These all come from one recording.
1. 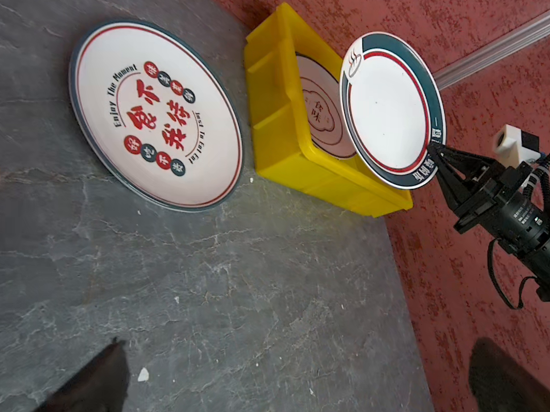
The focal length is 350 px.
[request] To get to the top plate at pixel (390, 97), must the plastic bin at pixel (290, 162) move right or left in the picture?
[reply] right
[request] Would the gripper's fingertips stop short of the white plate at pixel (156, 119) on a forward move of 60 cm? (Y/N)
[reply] N.
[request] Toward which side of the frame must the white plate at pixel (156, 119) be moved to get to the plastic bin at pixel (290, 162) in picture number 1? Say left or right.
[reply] right
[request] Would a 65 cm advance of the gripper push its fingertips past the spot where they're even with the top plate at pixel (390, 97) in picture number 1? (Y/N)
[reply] Y.
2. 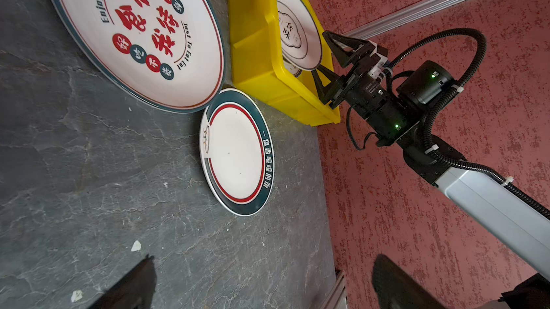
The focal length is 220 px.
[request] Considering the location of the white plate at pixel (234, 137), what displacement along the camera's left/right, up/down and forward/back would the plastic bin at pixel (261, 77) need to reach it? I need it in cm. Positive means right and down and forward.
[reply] [-4, 9, 0]
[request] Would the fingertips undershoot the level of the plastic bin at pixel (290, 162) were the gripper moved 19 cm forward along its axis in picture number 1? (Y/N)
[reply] Y.
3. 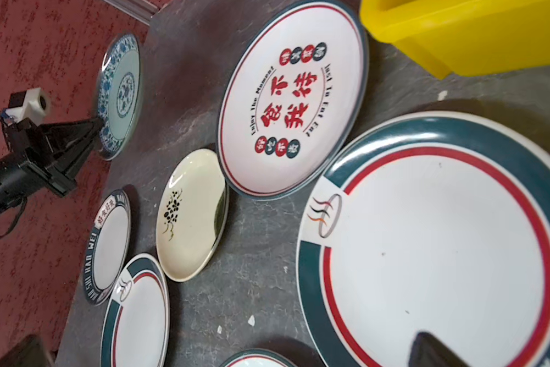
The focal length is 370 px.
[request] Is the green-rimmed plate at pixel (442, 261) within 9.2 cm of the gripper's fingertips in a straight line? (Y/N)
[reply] N.
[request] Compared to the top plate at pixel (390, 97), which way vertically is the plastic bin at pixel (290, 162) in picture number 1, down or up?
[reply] down
